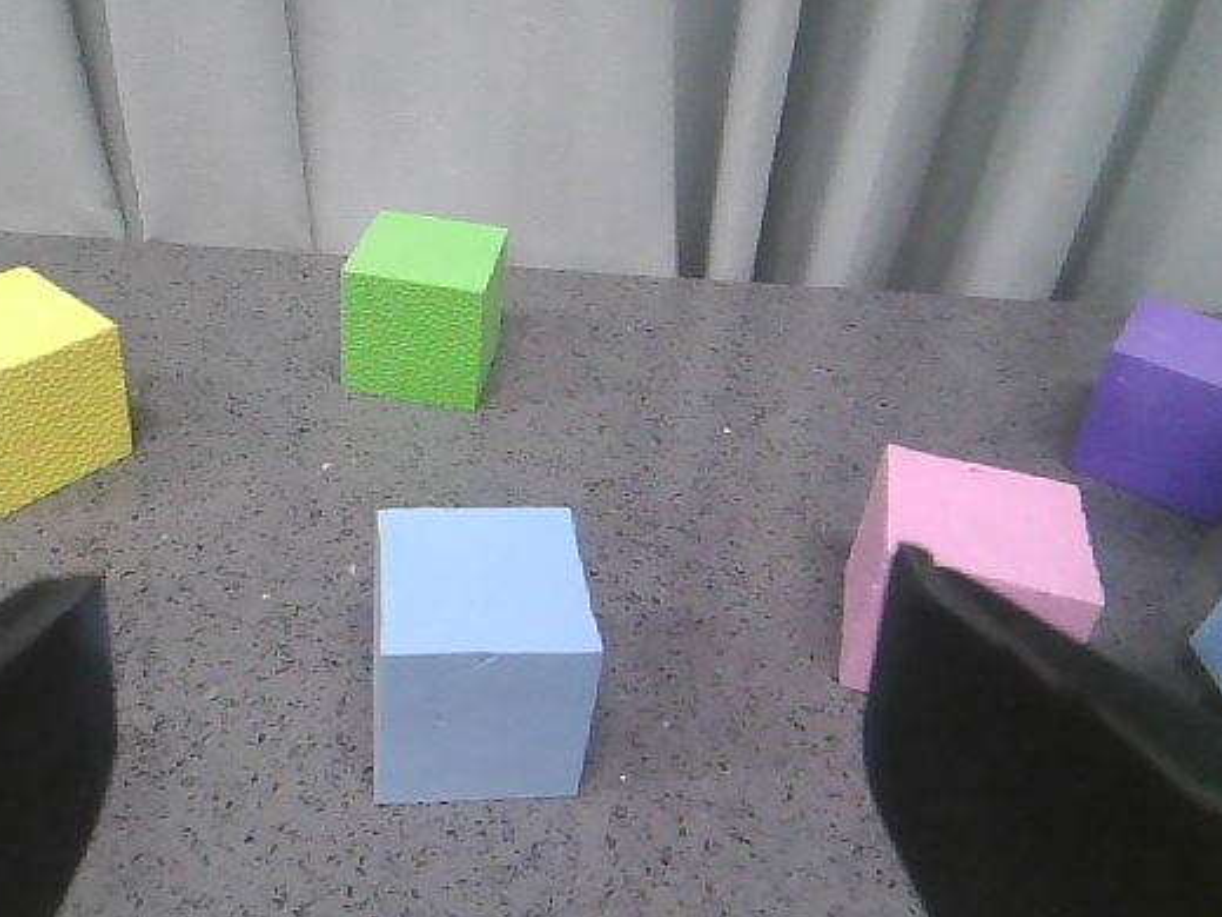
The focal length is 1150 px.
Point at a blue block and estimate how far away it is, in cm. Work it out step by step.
Location: (485, 631)
Edges: (487, 509), (487, 798)
Apparent size = 798 - 509 = 289 px
Real size ≈ 8.3 cm
Distance from the camera = focal length * real size / apparent size = 1150 * 8.3 / 289 = 33.0 cm
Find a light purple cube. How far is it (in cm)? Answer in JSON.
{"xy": [1159, 436], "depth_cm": 46.9}
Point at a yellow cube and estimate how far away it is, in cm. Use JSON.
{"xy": [5, 370], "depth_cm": 39.8}
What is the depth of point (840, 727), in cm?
36.9
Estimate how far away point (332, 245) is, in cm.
62.0
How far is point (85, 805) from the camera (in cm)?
9.2
